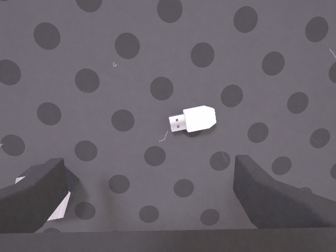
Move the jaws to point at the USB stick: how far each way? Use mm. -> right: 30 mm, up: 24 mm
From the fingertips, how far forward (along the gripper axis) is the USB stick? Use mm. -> approx. 41 mm
